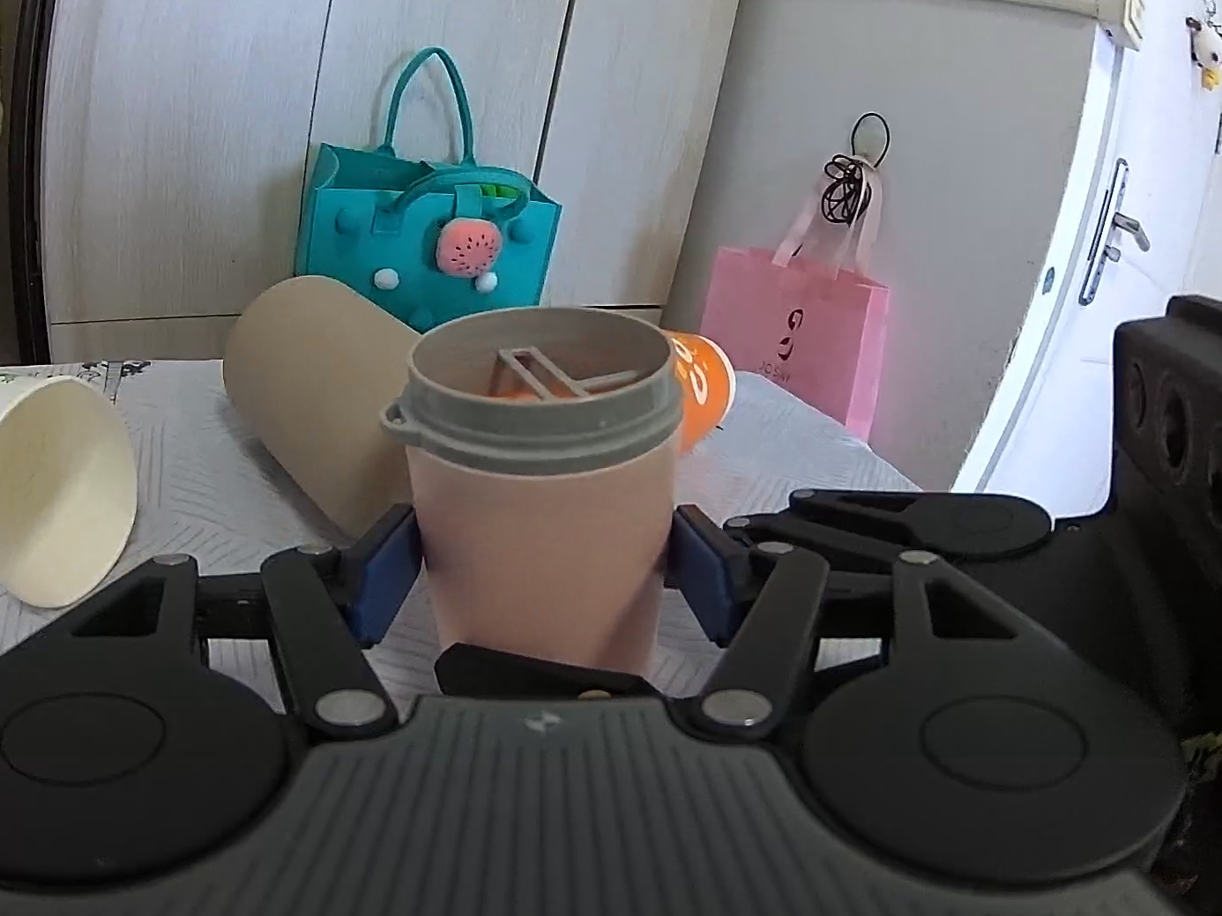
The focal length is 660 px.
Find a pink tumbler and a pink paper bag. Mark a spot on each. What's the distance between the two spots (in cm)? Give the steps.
Pink tumbler: at (538, 426), depth: about 11.1 cm
Pink paper bag: at (802, 323), depth: about 87.9 cm
Offset across the image: about 37.7 cm
Depth offset = 87.9 - 11.1 = 76.8 cm
Straight-line distance = sqrt(offset across the image^2 + depth offset^2) = sqrt(37.7^2 + 76.8^2) = 85.6 cm
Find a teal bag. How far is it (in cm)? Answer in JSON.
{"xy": [435, 242], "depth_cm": 70.2}
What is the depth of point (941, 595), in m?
0.082
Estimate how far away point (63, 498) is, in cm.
17.4
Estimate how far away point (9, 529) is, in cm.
14.5
